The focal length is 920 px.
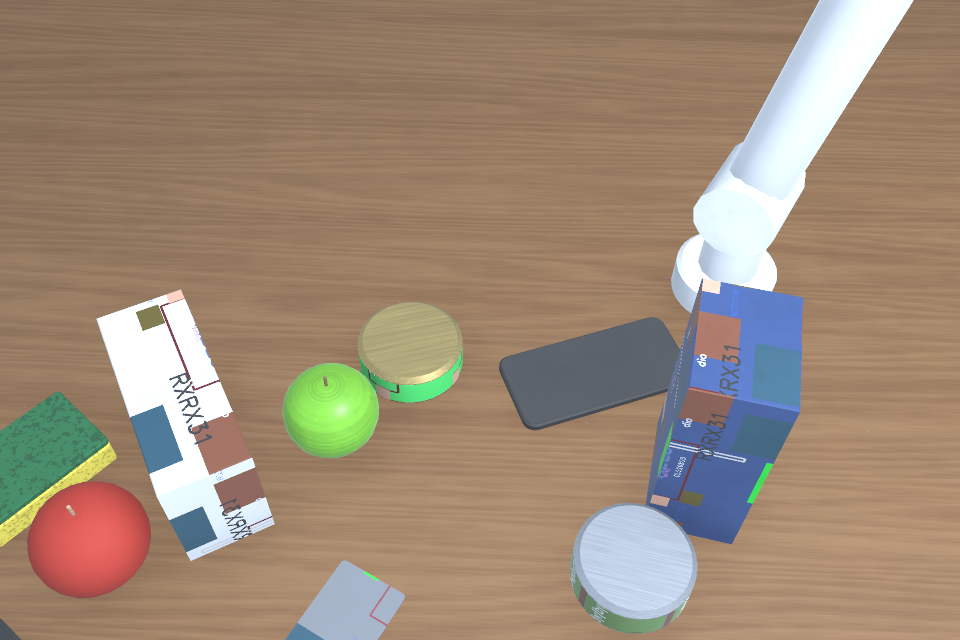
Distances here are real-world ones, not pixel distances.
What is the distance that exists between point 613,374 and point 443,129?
35.3 cm

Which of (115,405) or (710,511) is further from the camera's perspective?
(115,405)

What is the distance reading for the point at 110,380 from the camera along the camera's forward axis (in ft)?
2.488

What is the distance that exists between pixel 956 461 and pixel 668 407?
25.0cm

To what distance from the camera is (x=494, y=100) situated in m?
0.999

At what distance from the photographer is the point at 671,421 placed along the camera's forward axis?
61.6 centimetres

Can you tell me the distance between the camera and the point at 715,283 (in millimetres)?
601

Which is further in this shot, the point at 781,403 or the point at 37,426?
the point at 37,426

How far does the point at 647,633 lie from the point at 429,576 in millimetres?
156

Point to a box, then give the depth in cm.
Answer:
(727, 407), 55.2 cm

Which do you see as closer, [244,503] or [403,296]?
[244,503]

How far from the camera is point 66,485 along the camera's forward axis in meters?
0.682

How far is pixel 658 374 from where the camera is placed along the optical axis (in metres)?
0.761

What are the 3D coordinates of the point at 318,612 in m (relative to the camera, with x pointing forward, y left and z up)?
(0.638, 0.112, -0.202)

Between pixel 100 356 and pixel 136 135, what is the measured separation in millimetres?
287

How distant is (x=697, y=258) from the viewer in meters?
0.808

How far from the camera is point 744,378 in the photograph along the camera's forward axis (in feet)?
1.814

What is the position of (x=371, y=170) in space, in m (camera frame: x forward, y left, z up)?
(0.925, 0.109, 0.150)
